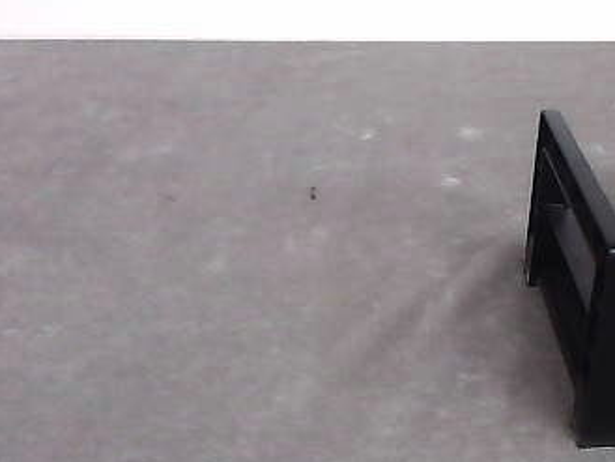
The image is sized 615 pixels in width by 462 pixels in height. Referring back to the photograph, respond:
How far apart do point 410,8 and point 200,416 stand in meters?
0.470

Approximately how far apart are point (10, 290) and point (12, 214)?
3.10 inches

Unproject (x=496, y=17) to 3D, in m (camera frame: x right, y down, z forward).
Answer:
(0.153, -0.173, 0.692)

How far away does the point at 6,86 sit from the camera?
0.643 metres

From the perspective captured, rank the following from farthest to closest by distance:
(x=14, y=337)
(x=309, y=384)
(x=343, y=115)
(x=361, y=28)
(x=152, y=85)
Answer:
(x=361, y=28), (x=152, y=85), (x=343, y=115), (x=14, y=337), (x=309, y=384)

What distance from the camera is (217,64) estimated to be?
2.209 ft

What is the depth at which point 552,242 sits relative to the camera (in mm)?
355

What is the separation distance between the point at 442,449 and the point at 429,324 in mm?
78

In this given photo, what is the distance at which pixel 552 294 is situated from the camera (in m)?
0.354

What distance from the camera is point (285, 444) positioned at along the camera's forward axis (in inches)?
11.63

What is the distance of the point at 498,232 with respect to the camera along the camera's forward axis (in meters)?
0.421

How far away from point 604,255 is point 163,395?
171mm

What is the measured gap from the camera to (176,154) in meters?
0.526

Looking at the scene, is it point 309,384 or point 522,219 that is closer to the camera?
point 309,384

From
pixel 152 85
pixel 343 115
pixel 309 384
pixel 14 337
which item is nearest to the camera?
pixel 309 384

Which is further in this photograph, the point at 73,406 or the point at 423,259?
the point at 423,259

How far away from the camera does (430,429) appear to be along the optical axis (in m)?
0.296

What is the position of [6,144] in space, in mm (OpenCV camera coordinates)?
(-176, -50, 548)

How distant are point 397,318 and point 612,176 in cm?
19.1

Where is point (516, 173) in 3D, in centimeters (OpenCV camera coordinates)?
(12.0, -3.4, 48.2)

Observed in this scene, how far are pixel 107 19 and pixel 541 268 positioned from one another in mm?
474

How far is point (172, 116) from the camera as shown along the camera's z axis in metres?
0.581

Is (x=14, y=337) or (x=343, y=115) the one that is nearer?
(x=14, y=337)
